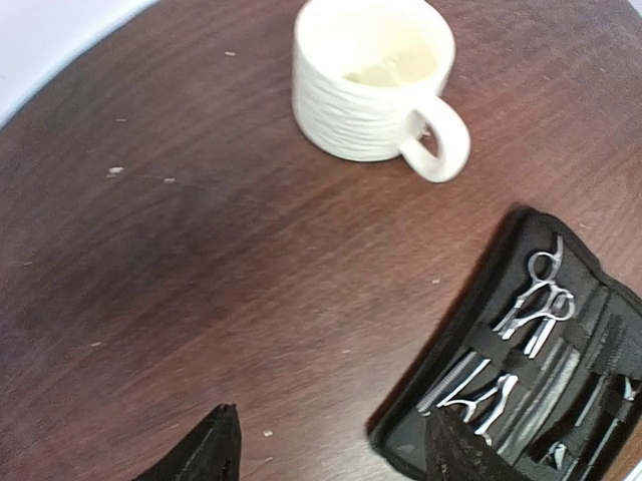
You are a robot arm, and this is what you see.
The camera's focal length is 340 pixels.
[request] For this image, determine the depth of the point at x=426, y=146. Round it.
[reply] 24 cm.
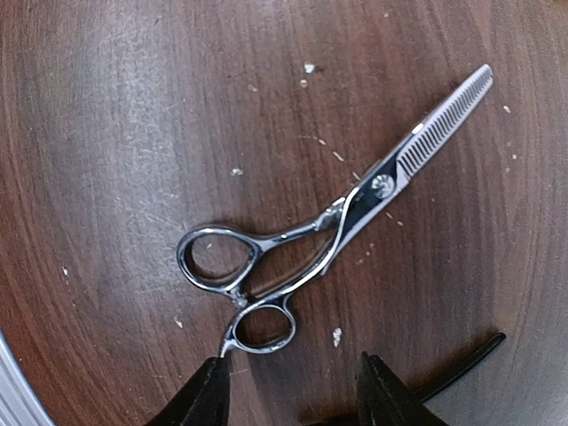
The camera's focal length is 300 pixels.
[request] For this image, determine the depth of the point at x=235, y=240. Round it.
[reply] 11 cm.
